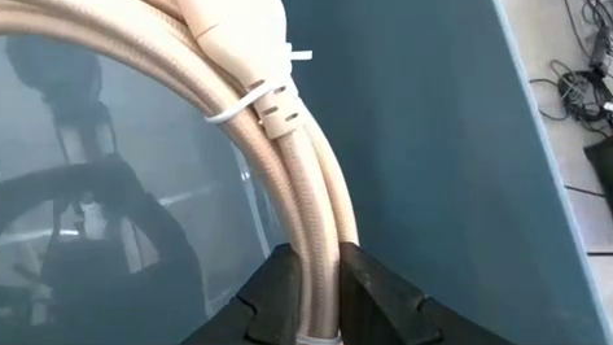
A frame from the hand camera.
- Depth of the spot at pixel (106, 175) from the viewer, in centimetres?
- Approximately 15.8 centimetres.
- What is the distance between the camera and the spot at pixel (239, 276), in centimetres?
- Approximately 17.4 centimetres.
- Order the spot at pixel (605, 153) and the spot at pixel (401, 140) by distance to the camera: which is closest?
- The spot at pixel (401, 140).
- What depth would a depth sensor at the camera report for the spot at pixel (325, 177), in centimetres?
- Approximately 9.7 centimetres.
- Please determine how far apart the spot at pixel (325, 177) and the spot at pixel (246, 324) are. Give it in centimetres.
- Approximately 4.4 centimetres.
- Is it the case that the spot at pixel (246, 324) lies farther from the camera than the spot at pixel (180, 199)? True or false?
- False.
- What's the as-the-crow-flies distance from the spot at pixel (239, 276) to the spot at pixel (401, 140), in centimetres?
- Approximately 8.9 centimetres.
